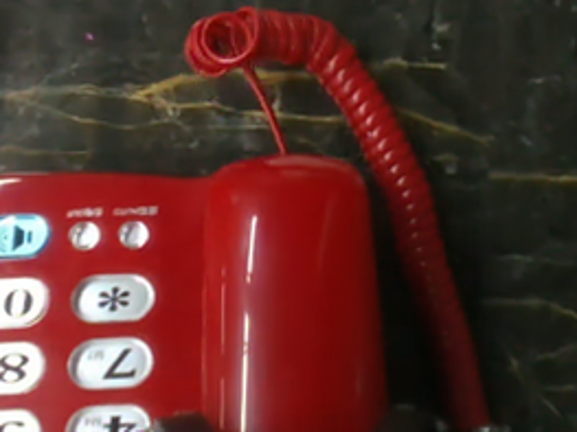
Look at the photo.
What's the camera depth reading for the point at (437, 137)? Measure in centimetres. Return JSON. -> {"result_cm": 32.1}
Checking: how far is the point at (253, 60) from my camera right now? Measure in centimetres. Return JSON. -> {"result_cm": 29.5}
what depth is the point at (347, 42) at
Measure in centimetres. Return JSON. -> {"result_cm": 31.6}
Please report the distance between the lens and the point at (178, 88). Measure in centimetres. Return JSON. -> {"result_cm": 32.3}
